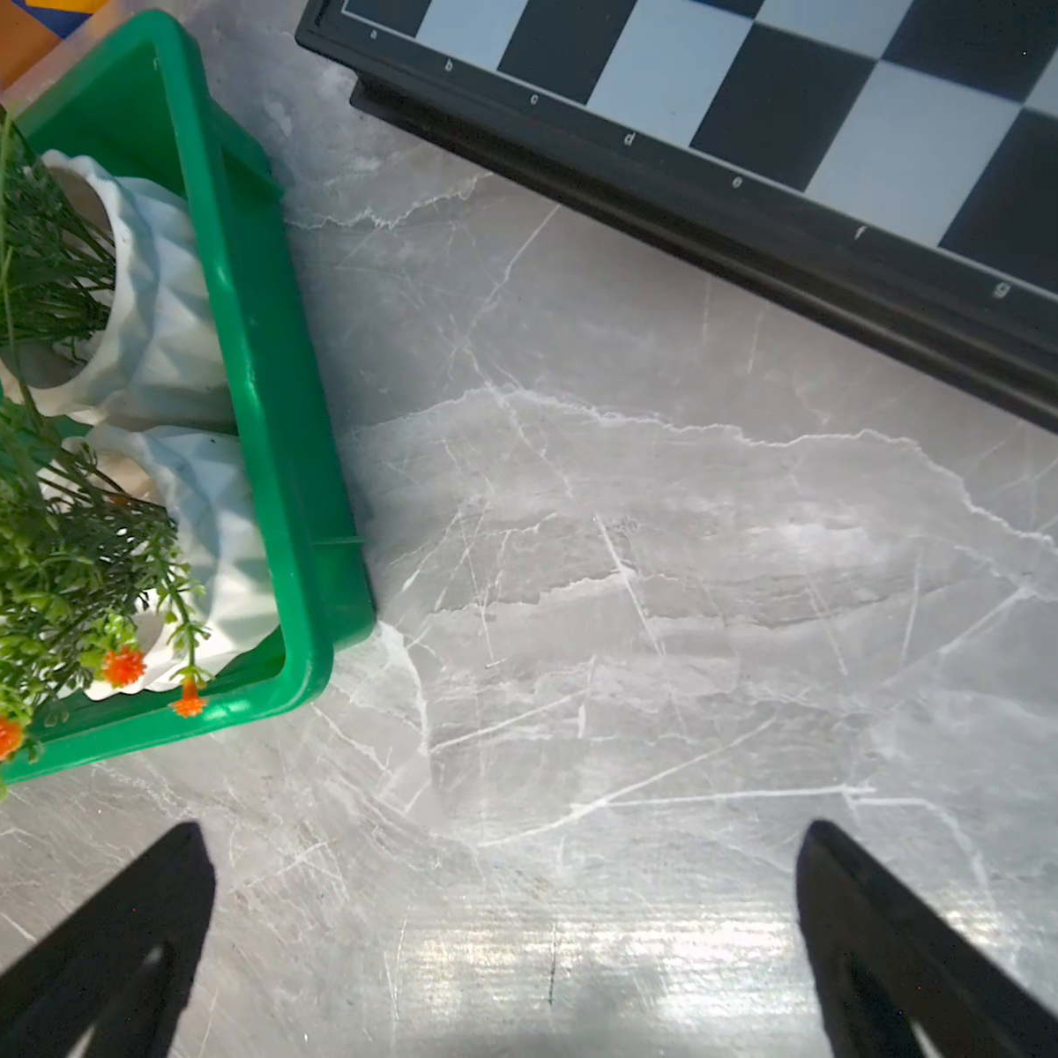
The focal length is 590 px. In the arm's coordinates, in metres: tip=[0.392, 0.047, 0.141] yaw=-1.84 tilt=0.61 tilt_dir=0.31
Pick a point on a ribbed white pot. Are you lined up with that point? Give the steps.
Ribbed white pot: at (152, 376)
Where the gripper would land if it went straight down: (632, 682)
Gap right in the picture ≈ -0.157 m
Gap up in the picture ≈ 0.101 m
Picture right, in the arm's axes = (cos(yaw), sin(yaw)) = (cos(-1.84), sin(-1.84)) = (-0.266, -0.964)
Picture up, in the arm's axes = (-sin(yaw), cos(yaw)) = (0.964, -0.266)
Move = gap right × picture right + gap up × picture up = -0.157 × (-0.266, -0.964) + 0.101 × (0.964, -0.266) = (0.139, 0.124) m
Target = tip + move = (0.392, 0.047) + (0.139, 0.124) = (0.531, 0.171) m
Distance to move = √(0.139² + 0.124²) = 0.186 m
Lined up (within 0.02 m)? 0.186 ≥ 0.02, so no
